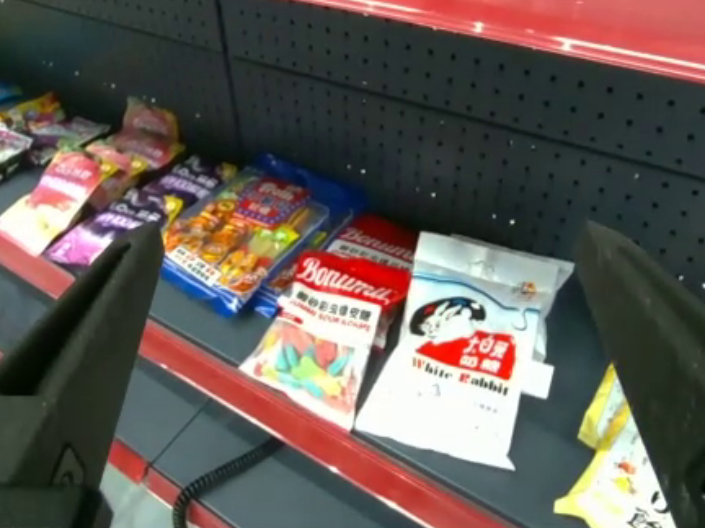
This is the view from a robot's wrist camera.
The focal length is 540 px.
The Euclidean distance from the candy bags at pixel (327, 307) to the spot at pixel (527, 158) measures 0.261 metres.
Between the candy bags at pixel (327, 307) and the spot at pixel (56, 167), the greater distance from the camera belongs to the spot at pixel (56, 167).
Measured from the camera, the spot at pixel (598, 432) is 0.491 metres away.
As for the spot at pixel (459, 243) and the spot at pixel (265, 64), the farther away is the spot at pixel (265, 64).
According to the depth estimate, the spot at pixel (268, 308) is 0.588 metres from the camera.
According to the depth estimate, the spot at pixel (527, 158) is 0.572 metres from the camera.
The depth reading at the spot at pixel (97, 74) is 0.849 metres.
